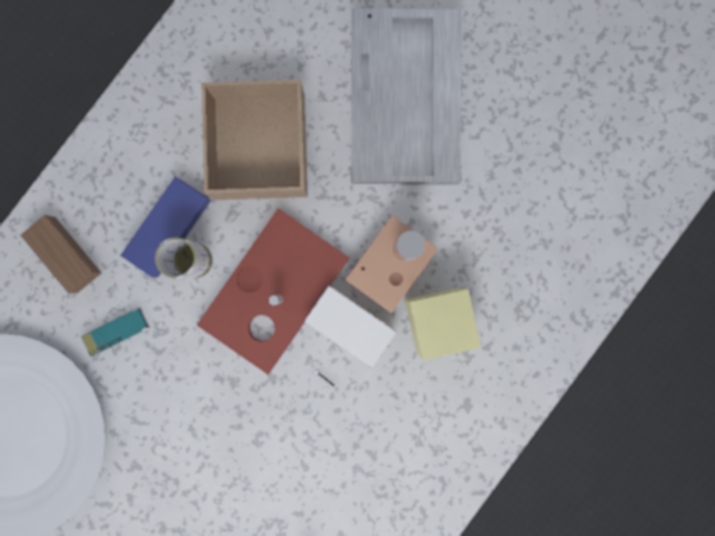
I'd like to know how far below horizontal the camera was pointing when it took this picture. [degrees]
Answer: 89
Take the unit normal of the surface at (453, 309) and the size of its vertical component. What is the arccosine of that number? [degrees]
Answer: 0
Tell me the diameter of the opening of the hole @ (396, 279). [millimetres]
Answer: 16
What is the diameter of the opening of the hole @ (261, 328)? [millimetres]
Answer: 30
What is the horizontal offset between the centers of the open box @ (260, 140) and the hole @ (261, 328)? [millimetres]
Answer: 211
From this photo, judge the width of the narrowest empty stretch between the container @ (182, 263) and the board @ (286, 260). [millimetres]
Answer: 26
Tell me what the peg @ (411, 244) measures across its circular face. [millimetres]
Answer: 27
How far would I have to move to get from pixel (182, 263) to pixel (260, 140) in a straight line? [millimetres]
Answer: 169
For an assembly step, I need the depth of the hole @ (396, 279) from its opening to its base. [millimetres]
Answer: 8
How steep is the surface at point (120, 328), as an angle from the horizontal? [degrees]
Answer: 0
